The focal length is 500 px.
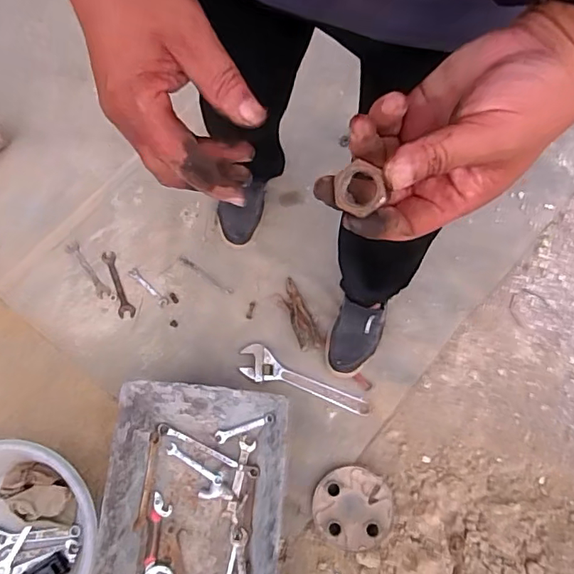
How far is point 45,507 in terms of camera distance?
0.90 m

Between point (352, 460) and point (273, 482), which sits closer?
point (273, 482)

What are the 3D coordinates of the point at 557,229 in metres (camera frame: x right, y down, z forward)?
(0.611, -0.128, 1.166)

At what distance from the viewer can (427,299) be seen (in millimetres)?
1098

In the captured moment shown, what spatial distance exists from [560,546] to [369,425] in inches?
16.00

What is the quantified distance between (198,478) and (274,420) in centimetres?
19.5

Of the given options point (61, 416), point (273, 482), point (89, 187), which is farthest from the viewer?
point (89, 187)

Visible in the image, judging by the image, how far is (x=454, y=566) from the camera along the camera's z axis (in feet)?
3.05

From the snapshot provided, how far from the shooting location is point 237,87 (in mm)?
284

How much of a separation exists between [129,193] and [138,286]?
0.21 metres

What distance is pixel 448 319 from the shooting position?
3.555 feet

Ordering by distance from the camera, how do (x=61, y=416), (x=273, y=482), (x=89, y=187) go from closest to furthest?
(x=273, y=482) → (x=61, y=416) → (x=89, y=187)

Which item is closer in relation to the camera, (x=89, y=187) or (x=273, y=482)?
(x=273, y=482)

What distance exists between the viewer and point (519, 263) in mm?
1127

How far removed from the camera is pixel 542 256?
114.5 cm

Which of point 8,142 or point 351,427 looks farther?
point 8,142

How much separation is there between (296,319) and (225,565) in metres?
0.50

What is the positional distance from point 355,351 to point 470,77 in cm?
77.2

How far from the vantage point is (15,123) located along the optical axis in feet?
3.75

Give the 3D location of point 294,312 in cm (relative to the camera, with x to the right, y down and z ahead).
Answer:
(1.5, 5.6, 106.5)

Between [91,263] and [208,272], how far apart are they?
10.25 inches

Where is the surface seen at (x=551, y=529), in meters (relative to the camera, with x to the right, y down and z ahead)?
(0.501, 0.462, 0.957)

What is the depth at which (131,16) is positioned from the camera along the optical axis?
0.871ft
